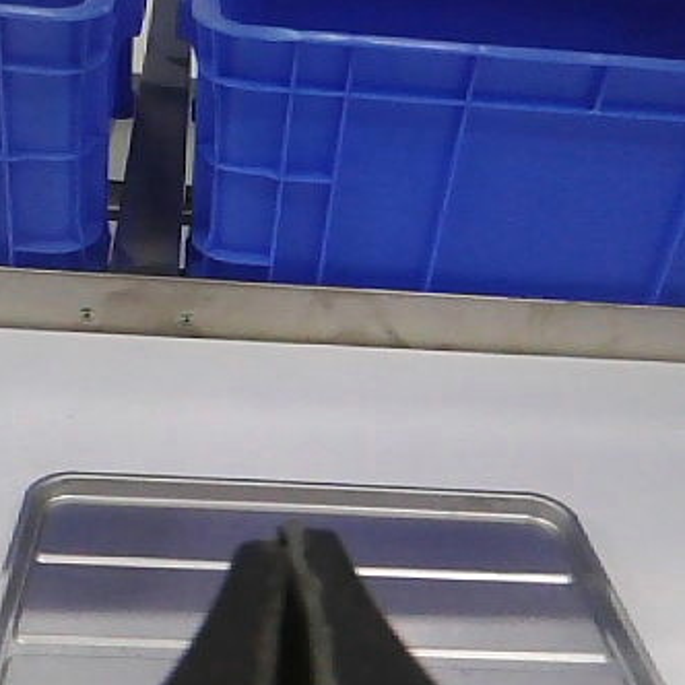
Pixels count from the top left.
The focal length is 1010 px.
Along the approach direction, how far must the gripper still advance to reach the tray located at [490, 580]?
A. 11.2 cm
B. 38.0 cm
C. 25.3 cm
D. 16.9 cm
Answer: C
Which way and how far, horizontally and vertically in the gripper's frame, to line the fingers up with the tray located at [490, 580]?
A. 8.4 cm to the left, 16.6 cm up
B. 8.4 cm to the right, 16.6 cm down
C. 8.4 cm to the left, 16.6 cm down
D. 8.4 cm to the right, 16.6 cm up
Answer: B
